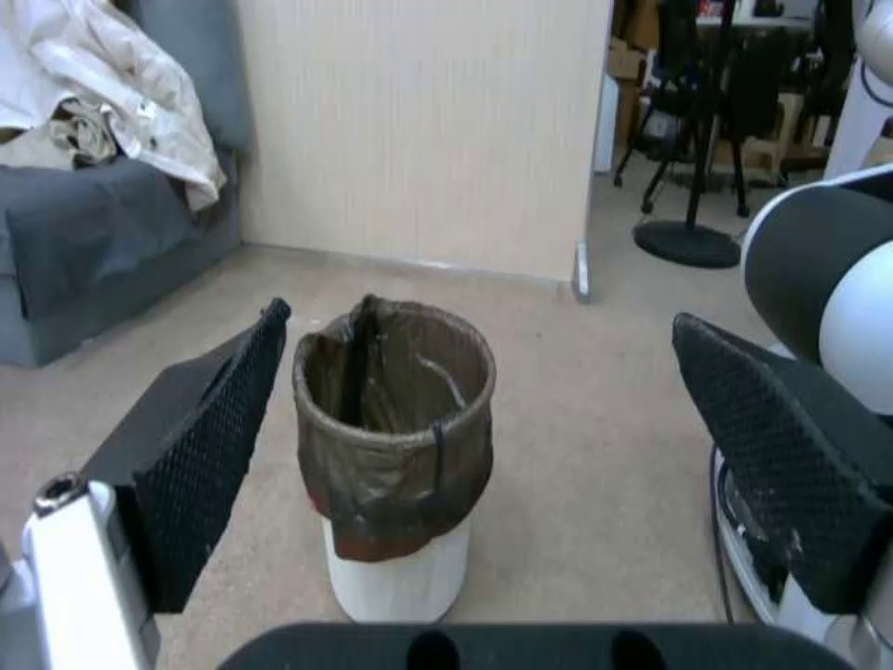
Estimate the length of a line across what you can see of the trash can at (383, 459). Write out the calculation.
Actual size ≈ 23.5 cm
Edges: (299, 459), (492, 459)
Size in the image = 492 − 299 = 193 px
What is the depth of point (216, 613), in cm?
57.6
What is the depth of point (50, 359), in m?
0.988
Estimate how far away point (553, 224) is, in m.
1.432
